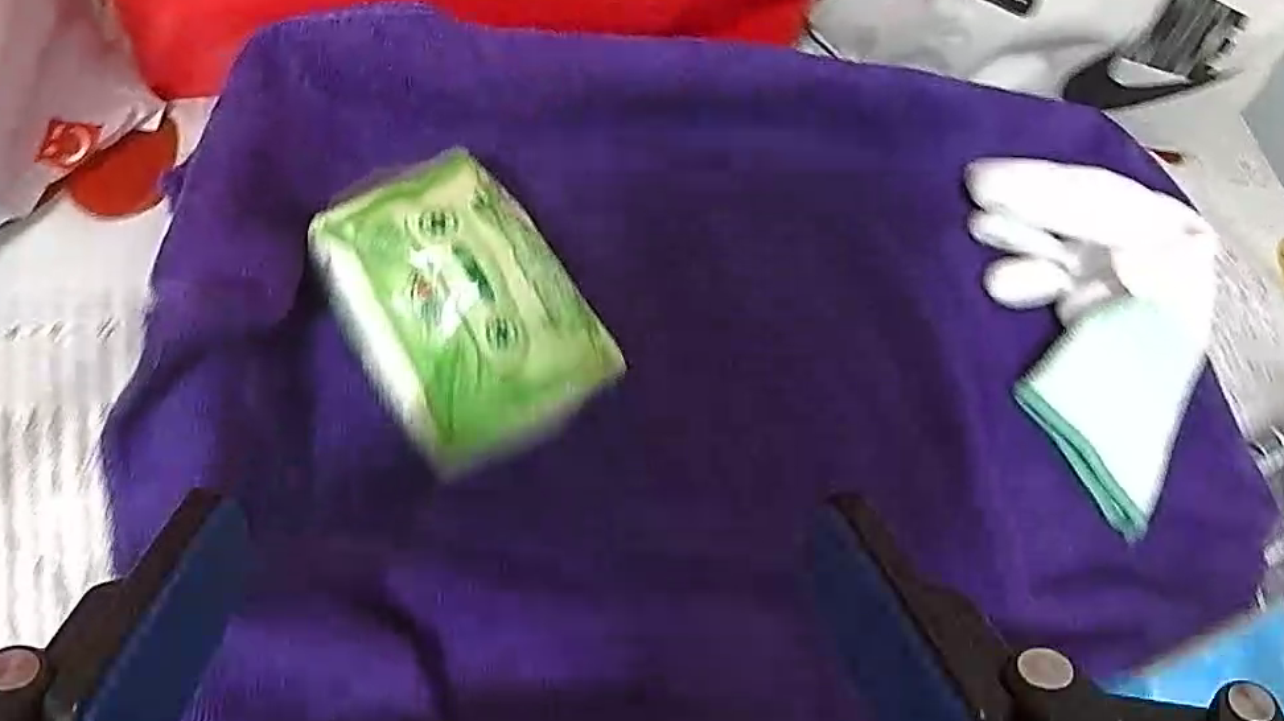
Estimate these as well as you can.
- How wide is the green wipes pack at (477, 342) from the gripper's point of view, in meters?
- 0.055 m.
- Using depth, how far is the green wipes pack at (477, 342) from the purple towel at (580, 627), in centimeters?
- 7.5 cm.
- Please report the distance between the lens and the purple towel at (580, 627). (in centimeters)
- 18.6 cm.
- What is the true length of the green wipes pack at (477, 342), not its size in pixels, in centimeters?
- 7.9 cm.
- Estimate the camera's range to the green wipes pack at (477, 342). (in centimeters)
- 19.4 cm.
